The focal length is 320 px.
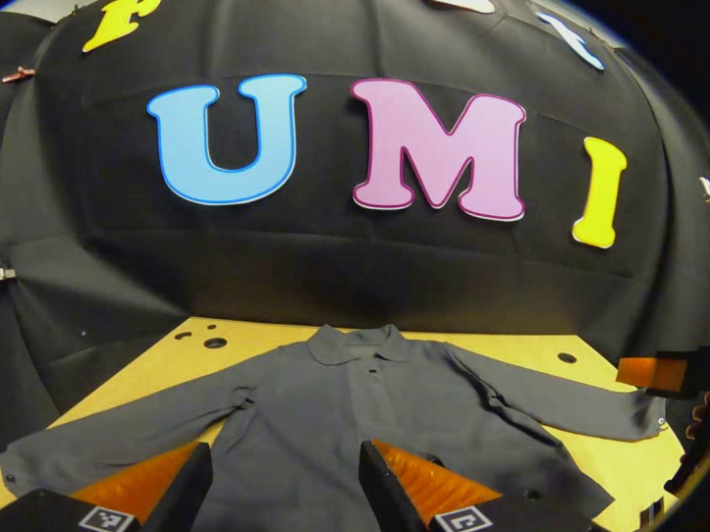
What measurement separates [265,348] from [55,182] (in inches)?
29.34

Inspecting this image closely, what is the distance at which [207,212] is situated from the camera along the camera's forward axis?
0.597m

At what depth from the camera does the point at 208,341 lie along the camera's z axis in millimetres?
627

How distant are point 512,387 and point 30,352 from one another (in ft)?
3.520

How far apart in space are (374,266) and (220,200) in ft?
1.141

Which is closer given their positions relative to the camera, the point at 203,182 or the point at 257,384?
the point at 257,384

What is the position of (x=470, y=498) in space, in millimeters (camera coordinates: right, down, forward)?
(50, 91, 80)

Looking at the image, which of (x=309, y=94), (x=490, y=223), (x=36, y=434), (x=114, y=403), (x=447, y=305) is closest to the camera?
(x=36, y=434)

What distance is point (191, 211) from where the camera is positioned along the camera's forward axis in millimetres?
596

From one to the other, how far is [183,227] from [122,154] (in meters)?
0.258

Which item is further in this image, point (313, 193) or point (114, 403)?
point (313, 193)

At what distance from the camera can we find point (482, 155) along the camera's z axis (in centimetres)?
54.9

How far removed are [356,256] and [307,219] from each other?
0.428ft

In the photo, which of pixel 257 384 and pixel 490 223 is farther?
pixel 490 223

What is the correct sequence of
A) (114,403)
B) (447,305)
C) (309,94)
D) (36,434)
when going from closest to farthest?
(36,434), (114,403), (309,94), (447,305)

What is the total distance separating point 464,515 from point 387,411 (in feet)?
1.215

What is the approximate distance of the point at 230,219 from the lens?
1.989 feet

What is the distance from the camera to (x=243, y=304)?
70.9cm

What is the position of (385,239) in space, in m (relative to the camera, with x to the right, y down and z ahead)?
(0.062, -0.062, 0.629)

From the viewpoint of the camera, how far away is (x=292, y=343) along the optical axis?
0.609 metres

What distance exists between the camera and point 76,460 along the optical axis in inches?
7.63

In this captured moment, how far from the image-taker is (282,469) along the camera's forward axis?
281 mm

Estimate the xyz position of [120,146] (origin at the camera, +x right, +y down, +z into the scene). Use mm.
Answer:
(-499, -338, 521)
